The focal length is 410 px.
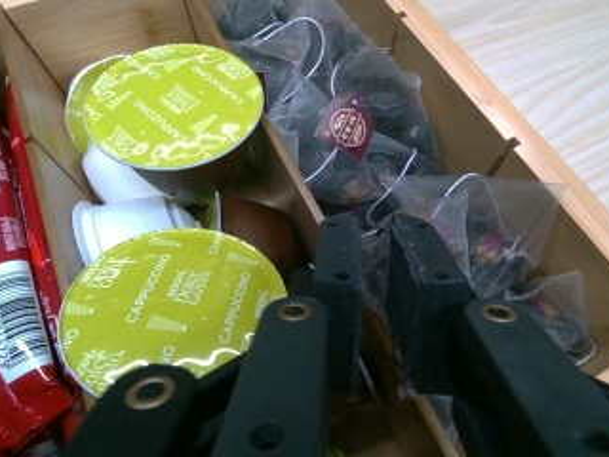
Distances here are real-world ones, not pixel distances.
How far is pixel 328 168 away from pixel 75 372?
96 mm

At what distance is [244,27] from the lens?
18.3 cm

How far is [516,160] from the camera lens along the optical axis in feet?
0.423

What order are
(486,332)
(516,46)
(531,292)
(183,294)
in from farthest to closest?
(516,46) → (531,292) → (183,294) → (486,332)

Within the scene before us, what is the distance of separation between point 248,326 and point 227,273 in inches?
0.69

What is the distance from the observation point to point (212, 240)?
0.400 feet

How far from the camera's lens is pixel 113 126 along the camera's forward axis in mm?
126

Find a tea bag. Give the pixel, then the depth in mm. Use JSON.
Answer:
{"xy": [478, 229], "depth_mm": 133}

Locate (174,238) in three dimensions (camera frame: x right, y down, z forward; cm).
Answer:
(-3.7, 0.3, 12.1)

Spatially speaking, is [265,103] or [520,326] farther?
[265,103]

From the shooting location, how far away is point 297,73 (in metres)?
0.163

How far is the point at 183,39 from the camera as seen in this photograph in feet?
0.674

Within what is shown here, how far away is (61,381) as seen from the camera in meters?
0.108

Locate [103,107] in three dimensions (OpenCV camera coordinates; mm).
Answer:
(-60, -37, 130)

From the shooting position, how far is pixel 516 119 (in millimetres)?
134

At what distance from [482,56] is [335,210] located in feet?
0.552

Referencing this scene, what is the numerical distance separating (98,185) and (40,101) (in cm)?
3.9

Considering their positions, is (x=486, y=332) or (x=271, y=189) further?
(x=271, y=189)
